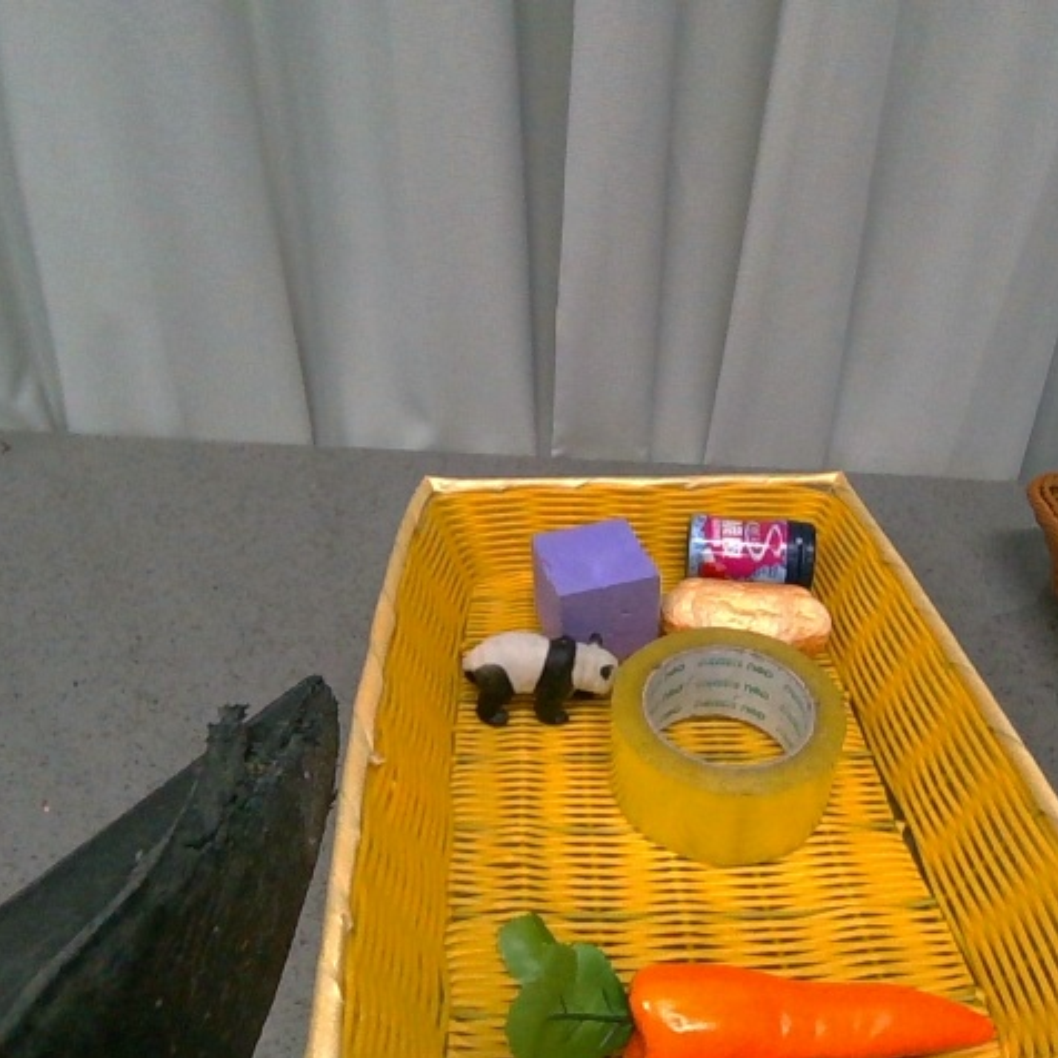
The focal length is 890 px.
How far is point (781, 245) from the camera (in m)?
0.614
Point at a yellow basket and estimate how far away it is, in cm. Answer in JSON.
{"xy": [945, 876], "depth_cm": 39.2}
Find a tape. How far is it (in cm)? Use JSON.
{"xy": [719, 812], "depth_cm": 38.1}
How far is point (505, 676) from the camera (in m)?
0.453
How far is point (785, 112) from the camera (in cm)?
56.7
